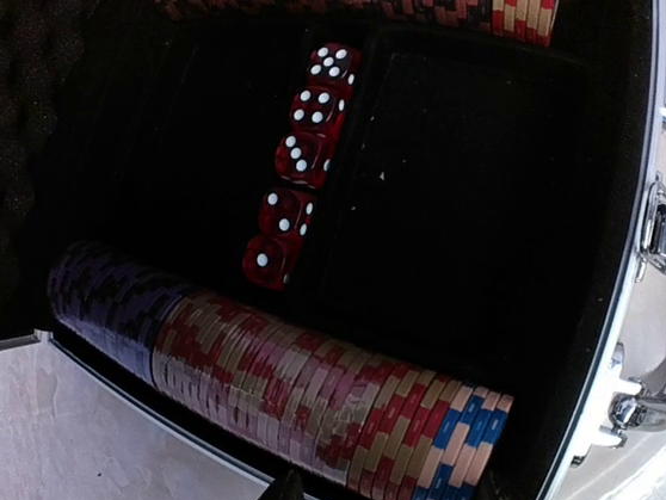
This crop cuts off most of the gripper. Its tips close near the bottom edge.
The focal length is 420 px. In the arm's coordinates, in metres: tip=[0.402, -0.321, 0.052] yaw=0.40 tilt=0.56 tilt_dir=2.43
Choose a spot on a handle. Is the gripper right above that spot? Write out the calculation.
Handle: pixel (651, 412)
Spot straight below the gripper: (388, 495)
Gap right in the picture ~ 0.071 m
Gap up in the picture ~ 0.013 m
Picture right, in the arm's axes = (cos(yaw), sin(yaw)) = (cos(0.40), sin(0.40)) = (0.921, 0.389)
Picture up, in the arm's axes = (-sin(yaw), cos(yaw)) = (-0.389, 0.921)
Move = gap right * picture right + gap up * picture up = 0.071 * (0.921, 0.389) + 0.013 * (-0.389, 0.921) = (0.060, 0.040) m
New position = tip + move = (0.402, -0.321) + (0.060, 0.040) = (0.462, -0.281) m
Distance to move = sqrt(0.060**2 + 0.040**2) = 0.072 m
Lined up (within 0.02 m)? 0.072 >= 0.02, so no
